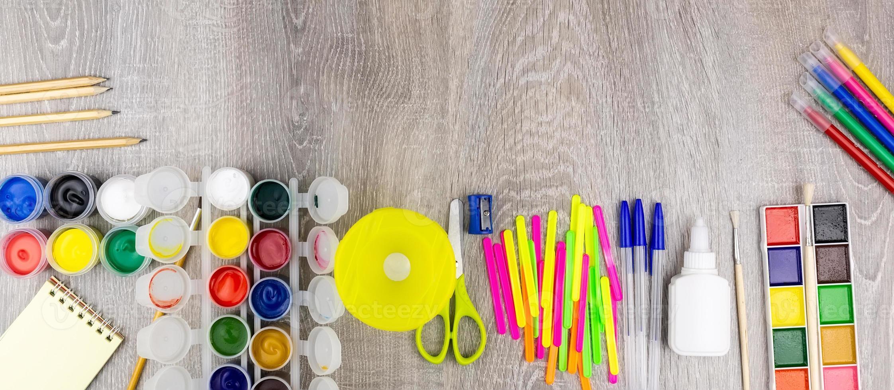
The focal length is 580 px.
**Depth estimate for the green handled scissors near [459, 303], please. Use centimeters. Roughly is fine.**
The depth is 45 centimeters.

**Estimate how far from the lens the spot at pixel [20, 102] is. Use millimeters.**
I'd estimate 486 millimeters.

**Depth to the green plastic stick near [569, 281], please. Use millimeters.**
Approximately 453 millimeters.

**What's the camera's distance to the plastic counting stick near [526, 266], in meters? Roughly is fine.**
Estimated at 0.46 meters.

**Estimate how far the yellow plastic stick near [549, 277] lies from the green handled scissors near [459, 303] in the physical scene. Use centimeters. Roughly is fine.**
Straight line: 7 centimeters.

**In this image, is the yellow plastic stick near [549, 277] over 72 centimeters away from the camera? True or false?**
false

